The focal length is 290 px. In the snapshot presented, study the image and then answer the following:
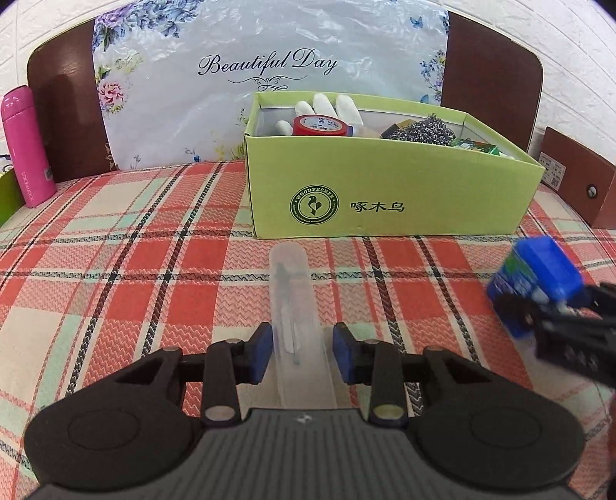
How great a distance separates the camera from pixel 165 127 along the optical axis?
0.33 metres

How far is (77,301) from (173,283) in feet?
0.28

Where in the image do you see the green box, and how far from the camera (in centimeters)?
(385, 192), 20.9 centimeters

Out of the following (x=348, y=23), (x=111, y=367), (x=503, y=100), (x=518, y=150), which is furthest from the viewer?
(x=503, y=100)

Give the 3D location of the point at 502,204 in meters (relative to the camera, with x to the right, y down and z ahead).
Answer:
(0.191, -0.054, 0.223)

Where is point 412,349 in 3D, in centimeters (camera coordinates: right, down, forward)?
(6.6, 5.4, 15.9)

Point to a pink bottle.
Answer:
(27,146)

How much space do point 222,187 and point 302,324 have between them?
196mm

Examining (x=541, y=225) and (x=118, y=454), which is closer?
(x=118, y=454)

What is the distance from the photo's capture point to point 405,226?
0.23 meters

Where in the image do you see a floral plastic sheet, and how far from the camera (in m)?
(270, 77), 0.305 m

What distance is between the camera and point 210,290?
0.618ft

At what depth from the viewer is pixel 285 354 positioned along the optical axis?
0.14 metres

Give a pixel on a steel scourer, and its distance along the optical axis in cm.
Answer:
(427, 129), 19.7 cm

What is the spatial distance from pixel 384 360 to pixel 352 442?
3.9 centimetres

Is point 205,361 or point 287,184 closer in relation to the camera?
point 205,361

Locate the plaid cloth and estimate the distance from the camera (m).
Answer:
[116, 269], 0.197 m

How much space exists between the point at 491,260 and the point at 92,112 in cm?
53.4

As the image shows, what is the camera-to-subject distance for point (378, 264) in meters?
0.21

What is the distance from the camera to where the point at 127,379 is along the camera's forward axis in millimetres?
69

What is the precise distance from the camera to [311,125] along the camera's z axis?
22.2 cm

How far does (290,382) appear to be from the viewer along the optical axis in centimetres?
13.0

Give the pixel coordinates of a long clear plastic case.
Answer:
[295, 308]
